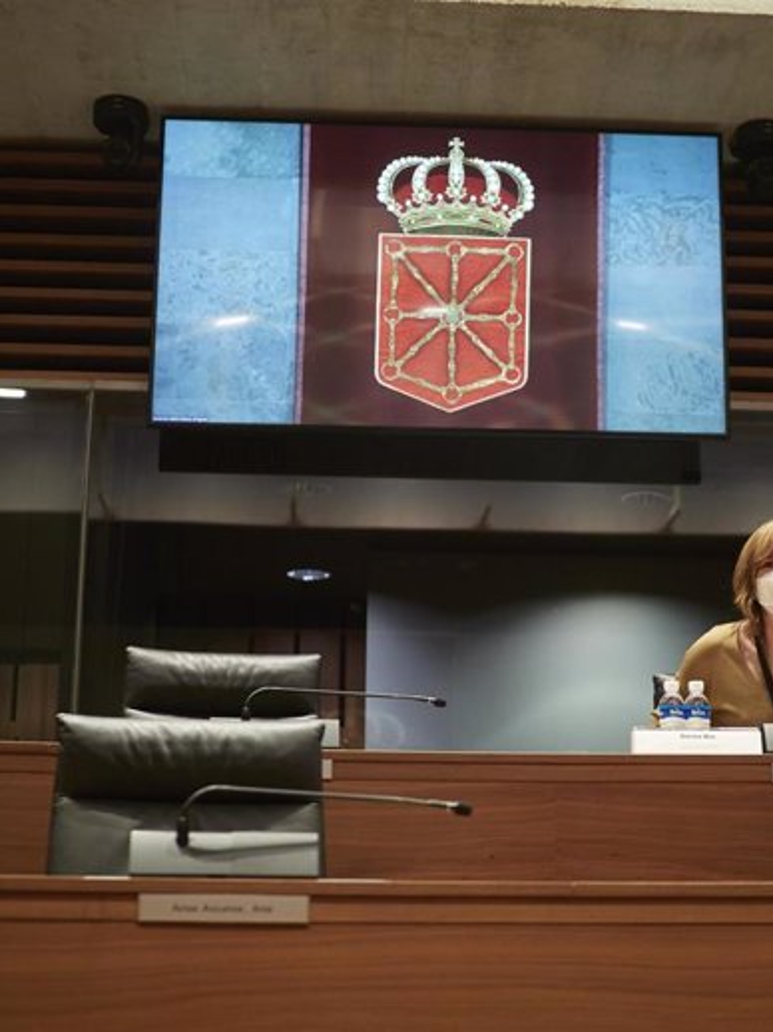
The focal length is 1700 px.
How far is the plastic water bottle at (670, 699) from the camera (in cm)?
422.7
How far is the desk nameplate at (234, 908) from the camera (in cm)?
236.5
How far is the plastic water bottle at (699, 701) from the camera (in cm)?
420.7
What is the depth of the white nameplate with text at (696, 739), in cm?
396.7
